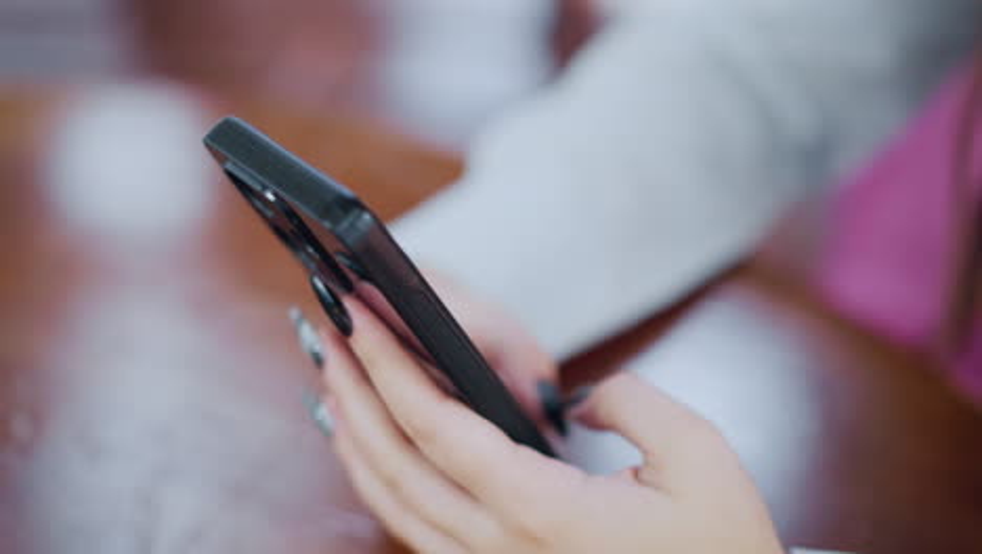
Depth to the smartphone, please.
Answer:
0.373 m
